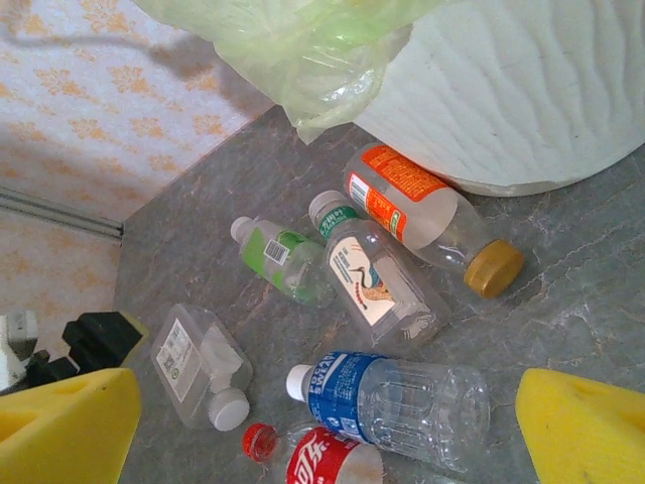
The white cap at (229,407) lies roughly 36.8 cm from the fingertips.
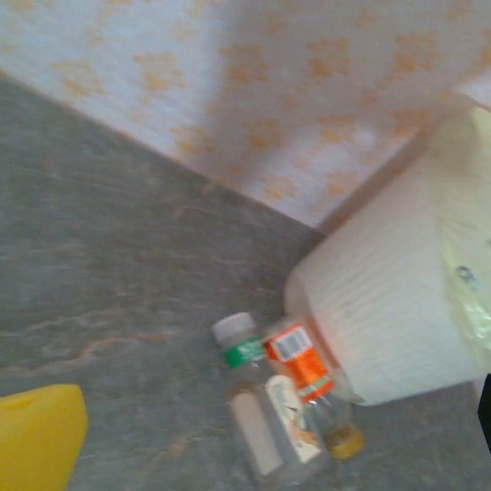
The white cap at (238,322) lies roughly 31.3 cm from the fingertips.
